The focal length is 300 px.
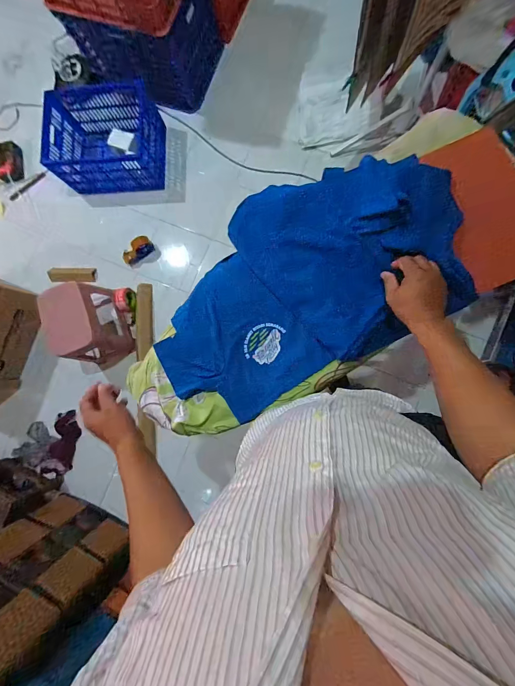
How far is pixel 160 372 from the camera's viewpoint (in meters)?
0.651

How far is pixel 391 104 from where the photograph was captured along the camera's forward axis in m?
1.295

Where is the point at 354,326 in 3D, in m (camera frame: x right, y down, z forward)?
(0.197, -0.034, 0.603)

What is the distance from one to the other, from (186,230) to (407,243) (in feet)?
3.642

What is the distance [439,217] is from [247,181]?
3.209 ft

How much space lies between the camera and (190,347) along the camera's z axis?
659 millimetres

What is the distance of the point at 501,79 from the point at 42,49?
2003 millimetres

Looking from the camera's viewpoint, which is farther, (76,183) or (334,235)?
(76,183)

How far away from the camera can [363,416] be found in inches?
14.84

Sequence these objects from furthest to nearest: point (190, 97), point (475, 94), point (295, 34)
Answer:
point (190, 97) → point (295, 34) → point (475, 94)

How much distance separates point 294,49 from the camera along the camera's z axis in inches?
49.48

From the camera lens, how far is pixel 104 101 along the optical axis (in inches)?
53.98

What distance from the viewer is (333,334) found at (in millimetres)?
623

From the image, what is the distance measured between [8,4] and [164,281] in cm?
157.2

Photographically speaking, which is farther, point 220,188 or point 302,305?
point 220,188

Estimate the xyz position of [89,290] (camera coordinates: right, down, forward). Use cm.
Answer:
(-71.5, -22.2, 125.8)

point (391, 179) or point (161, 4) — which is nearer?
point (391, 179)

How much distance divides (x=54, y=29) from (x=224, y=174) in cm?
119.6

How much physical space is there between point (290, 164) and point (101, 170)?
881mm

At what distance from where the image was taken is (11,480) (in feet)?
4.125

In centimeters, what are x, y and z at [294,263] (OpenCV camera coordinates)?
(8.1, -17.2, 63.6)

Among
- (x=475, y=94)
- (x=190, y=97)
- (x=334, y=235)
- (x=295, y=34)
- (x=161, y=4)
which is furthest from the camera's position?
(x=190, y=97)

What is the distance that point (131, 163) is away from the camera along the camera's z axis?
134.8 centimetres
